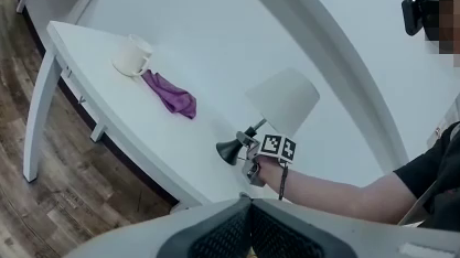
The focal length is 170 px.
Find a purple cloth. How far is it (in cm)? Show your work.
Position in the image: (177, 99)
Endpoints: (144, 79), (196, 112)
Size in the image = √((196 − 144)² + (112 − 79)²) = 62 px
Physical size ≈ 19.7 cm
Distance = focal length × physical size ÷ size in the image = 170 × 19.7 ÷ 62 = 54.0 cm
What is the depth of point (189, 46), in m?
0.784
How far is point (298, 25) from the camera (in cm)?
77.4
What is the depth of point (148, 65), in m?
0.549
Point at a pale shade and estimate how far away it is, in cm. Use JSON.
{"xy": [285, 97], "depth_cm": 45.9}
